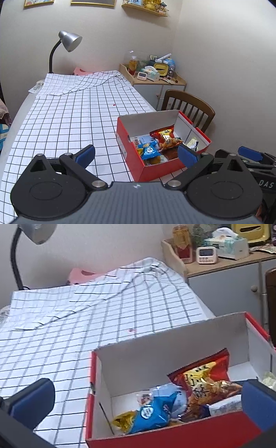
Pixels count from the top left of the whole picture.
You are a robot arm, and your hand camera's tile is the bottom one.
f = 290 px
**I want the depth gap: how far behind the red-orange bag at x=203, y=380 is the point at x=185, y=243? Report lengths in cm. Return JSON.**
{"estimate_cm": 65.3}

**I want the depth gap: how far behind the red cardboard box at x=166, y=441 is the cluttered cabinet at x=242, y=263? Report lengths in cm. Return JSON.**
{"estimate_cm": 68.1}

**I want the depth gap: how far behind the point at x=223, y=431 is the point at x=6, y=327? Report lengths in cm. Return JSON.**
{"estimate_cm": 68.9}

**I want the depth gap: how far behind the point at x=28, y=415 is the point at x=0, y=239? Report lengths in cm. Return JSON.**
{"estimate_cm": 106.0}

